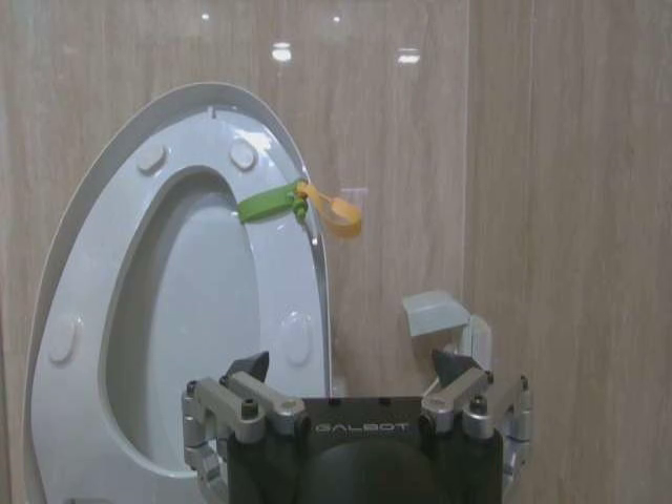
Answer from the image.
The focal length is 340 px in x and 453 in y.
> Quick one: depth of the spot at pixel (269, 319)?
424mm.
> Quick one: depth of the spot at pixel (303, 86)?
751mm.
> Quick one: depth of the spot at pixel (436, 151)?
763mm.
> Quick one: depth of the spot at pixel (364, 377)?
789mm.
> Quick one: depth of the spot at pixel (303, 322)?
421mm.
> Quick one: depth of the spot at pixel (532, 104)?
507mm.
